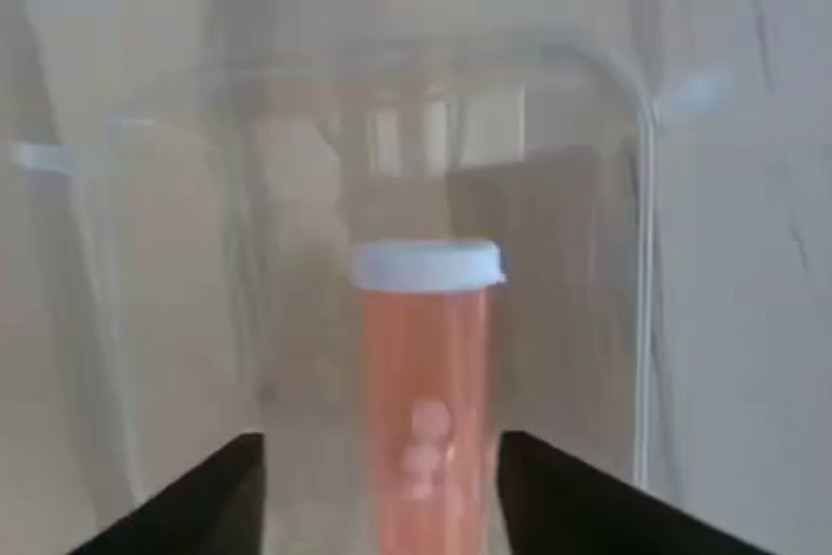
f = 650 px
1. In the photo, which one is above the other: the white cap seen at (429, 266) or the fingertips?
the white cap seen at (429, 266)
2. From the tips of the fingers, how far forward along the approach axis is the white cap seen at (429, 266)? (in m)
0.020 m
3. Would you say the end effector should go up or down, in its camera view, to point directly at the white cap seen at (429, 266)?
up
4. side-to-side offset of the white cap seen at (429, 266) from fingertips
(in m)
0.008 m right
